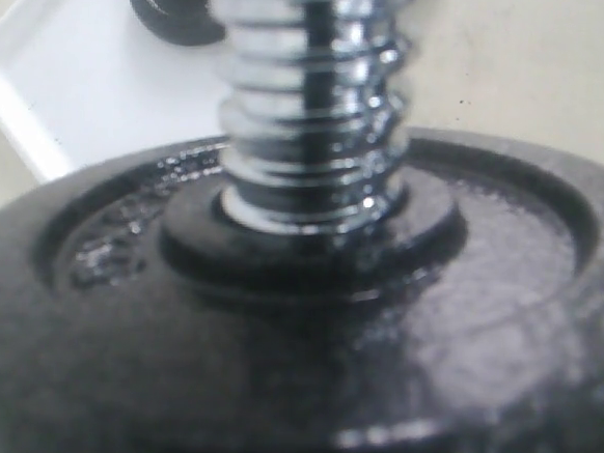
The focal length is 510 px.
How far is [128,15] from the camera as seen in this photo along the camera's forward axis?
32.9cm

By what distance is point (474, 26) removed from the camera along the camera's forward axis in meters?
0.264

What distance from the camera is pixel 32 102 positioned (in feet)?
1.098

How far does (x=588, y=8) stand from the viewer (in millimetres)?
251

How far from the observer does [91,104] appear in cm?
32.2

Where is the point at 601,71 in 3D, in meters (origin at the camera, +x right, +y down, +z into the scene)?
(0.141, -0.073, 0.243)

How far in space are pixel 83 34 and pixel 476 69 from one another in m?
0.250

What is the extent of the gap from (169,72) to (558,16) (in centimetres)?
21.5

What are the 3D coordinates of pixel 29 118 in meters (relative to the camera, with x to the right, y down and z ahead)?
(-0.178, -0.070, 0.332)

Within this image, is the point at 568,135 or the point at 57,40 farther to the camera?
the point at 57,40

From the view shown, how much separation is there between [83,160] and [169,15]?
0.103 m

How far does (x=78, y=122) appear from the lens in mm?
321

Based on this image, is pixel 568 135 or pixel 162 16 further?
pixel 162 16

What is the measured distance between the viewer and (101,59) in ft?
1.074

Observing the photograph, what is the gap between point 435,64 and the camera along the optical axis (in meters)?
0.265

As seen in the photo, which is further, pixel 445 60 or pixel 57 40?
pixel 57 40

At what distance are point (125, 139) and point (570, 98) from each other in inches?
9.57

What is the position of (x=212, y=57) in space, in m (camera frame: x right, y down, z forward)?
(-0.054, -0.102, 0.304)

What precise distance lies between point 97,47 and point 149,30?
0.044 m

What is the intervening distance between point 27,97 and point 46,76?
19mm

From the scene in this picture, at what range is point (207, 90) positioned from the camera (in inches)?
11.82
